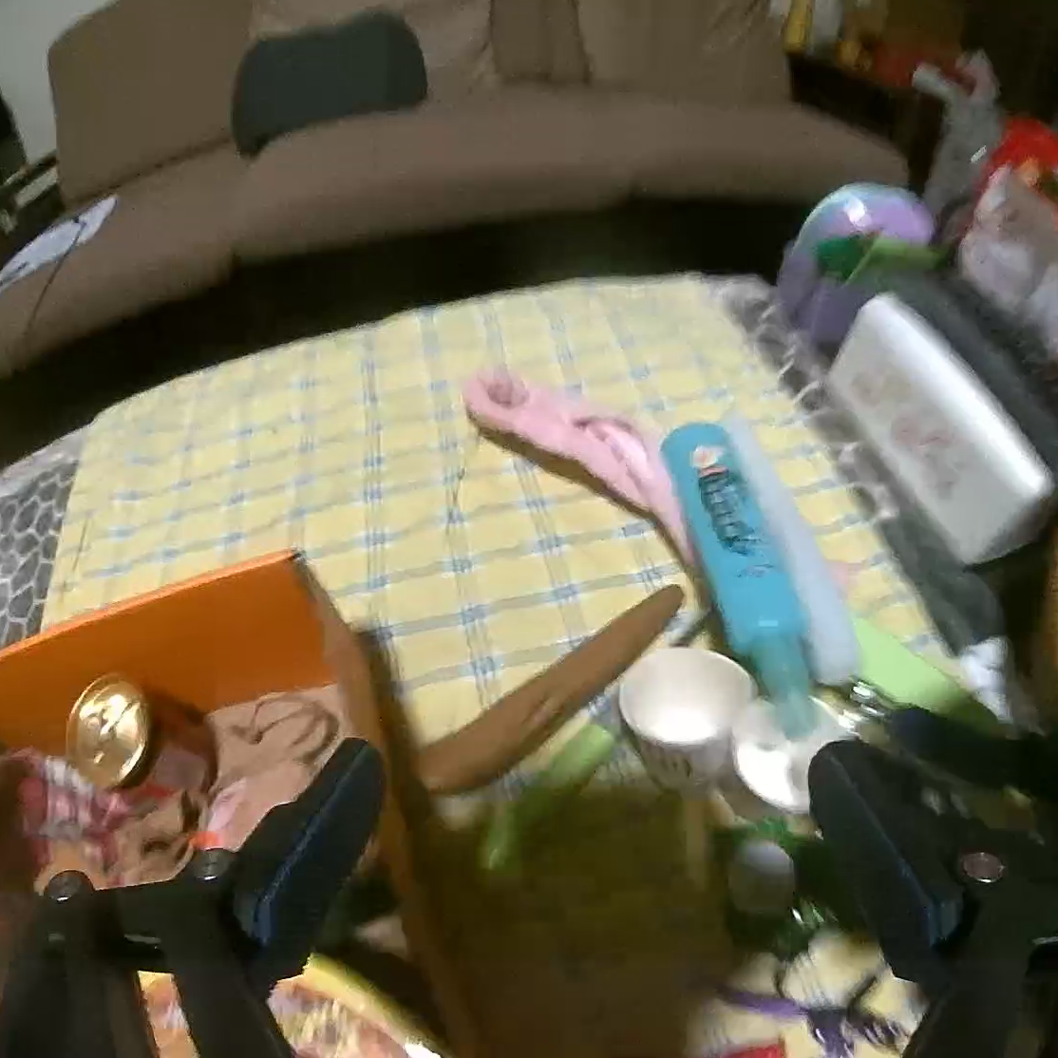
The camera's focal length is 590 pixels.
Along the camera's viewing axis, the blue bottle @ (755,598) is 23.4 cm out.
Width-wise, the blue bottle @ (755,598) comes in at 3.4 cm.
